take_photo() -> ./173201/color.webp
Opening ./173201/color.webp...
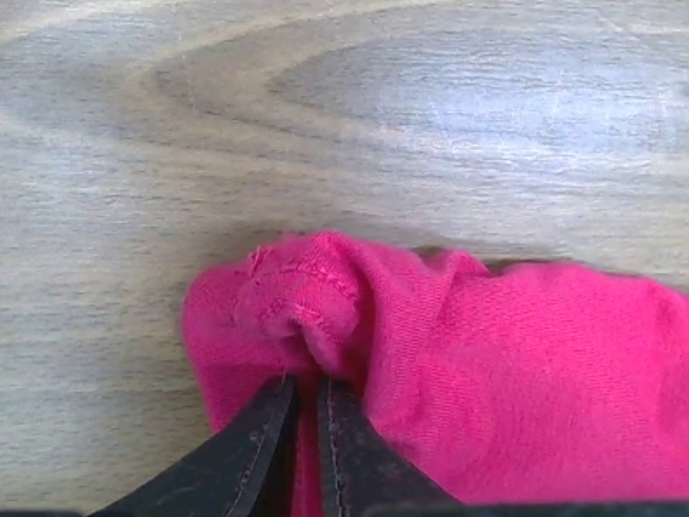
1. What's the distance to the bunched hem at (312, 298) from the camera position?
135 mm
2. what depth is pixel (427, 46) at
146 mm
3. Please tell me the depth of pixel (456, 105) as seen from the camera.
150 mm
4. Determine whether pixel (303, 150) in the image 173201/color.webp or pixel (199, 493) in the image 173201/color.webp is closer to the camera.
pixel (199, 493) in the image 173201/color.webp
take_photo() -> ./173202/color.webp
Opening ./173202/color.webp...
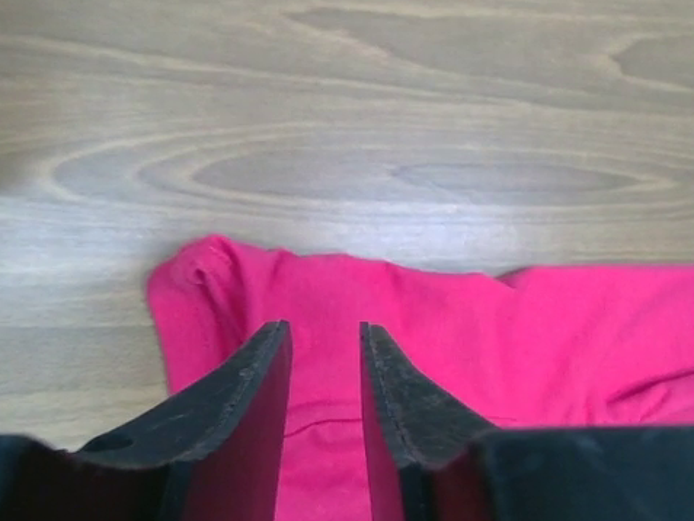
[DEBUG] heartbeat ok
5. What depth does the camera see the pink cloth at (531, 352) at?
301 mm
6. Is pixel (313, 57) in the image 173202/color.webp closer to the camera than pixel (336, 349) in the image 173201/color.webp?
no
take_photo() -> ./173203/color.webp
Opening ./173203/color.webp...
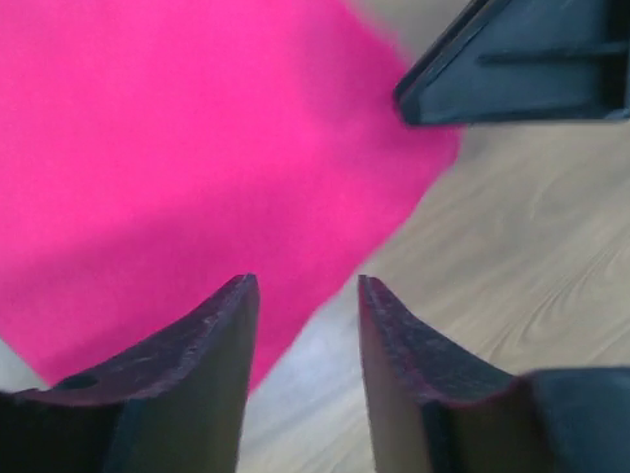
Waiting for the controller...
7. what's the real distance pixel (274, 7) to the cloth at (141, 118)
91 mm
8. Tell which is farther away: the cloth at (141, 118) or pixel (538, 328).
pixel (538, 328)
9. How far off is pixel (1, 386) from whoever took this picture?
198 mm
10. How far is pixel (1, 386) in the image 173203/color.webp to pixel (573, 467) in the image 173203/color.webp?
221 mm
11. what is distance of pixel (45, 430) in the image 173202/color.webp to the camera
232 mm
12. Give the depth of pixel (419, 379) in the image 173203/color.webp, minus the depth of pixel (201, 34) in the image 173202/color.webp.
-181 mm
